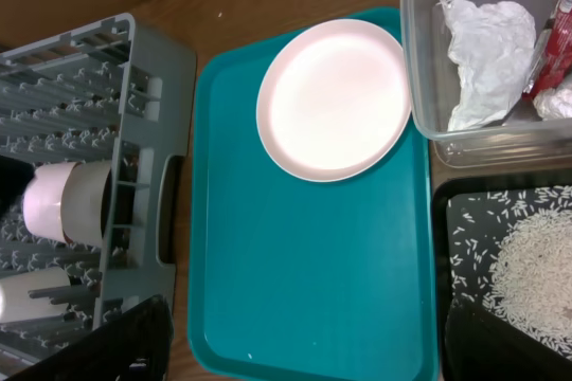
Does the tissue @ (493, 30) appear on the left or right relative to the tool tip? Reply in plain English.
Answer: Aligning the TCP with the tissue @ (493, 30) requires a shift to the right.
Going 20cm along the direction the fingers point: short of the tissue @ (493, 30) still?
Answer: Yes.
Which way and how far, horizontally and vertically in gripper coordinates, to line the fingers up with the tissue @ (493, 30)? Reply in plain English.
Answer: To line the gripper up with the tissue @ (493, 30) in its own frame, it should move 16.3cm to the right and 7.4cm up.
